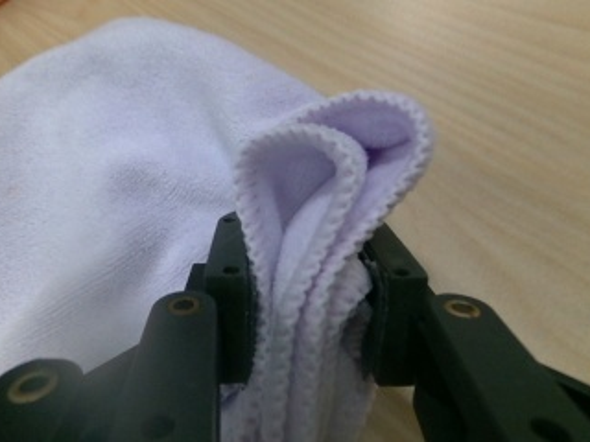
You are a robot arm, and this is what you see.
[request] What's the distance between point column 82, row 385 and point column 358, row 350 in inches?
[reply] 2.2 inches
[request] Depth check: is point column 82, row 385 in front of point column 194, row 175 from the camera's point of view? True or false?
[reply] True
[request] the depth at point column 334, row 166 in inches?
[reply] 3.5 inches
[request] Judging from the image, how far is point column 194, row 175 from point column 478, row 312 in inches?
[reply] 4.1 inches
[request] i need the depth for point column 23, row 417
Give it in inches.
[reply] 1.8 inches
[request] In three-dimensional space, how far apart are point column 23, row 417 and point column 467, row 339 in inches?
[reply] 2.5 inches
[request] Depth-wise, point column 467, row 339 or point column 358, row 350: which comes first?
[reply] Point column 467, row 339
